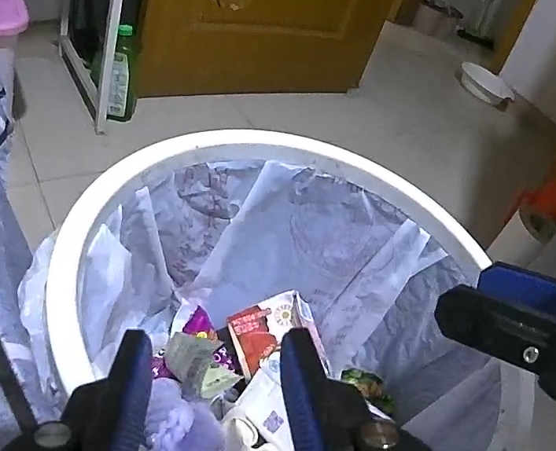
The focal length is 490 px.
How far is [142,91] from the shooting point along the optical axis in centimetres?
118.4

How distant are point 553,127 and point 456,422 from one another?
2373 mm

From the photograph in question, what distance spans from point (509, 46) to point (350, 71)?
1.186 metres

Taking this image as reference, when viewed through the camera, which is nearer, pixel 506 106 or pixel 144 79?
pixel 144 79

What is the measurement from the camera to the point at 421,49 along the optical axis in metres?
2.413

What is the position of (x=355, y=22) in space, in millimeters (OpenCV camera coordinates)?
(255, -630, 1411)

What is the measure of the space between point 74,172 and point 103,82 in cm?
20.7

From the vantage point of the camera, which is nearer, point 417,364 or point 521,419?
point 521,419

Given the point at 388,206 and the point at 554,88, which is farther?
the point at 554,88

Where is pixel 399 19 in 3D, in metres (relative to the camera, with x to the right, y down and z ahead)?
(0.741, -1.191, 2.592)

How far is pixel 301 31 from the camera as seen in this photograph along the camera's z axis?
132.8 cm

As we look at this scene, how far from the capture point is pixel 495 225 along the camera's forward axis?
135.9 centimetres

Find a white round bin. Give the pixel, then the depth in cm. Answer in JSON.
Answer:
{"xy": [73, 244], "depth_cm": 19.0}

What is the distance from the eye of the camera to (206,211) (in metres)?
0.301

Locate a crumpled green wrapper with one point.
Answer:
(191, 368)

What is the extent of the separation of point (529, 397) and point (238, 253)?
20.8cm

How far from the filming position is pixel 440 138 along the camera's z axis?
5.409 ft

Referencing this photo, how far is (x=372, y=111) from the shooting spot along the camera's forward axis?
1602 millimetres

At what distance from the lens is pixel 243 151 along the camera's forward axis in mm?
289
